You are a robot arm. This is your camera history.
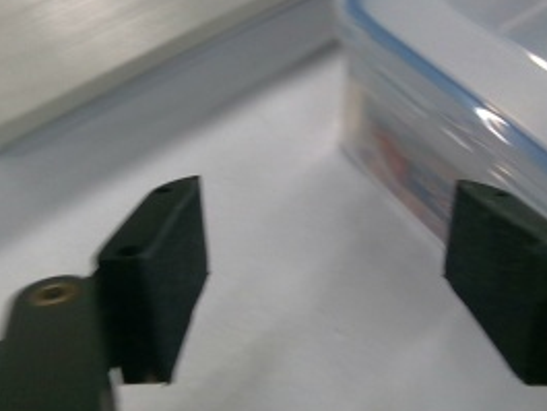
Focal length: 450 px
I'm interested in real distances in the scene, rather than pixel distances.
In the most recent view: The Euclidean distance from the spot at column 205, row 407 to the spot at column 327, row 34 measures 7 in.
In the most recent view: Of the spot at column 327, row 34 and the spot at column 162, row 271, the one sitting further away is the spot at column 327, row 34.
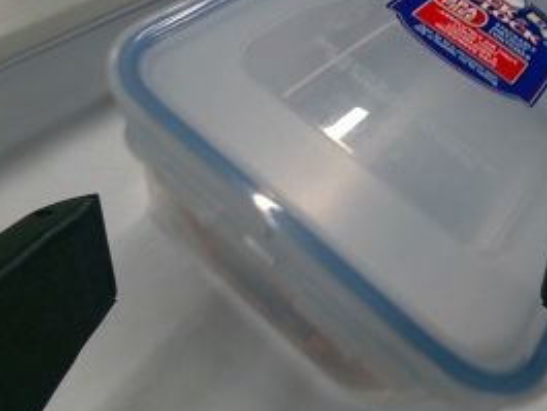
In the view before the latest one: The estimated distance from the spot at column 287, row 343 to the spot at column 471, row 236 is 3 in.
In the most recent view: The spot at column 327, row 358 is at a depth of 6 in.
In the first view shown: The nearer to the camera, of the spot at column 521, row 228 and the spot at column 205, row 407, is the spot at column 521, row 228.
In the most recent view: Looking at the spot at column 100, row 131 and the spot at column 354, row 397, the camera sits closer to the spot at column 354, row 397.
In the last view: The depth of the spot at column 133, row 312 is 6 in.
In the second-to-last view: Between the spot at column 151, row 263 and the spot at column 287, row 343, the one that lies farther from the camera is the spot at column 287, row 343.
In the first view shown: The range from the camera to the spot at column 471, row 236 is 4 in.
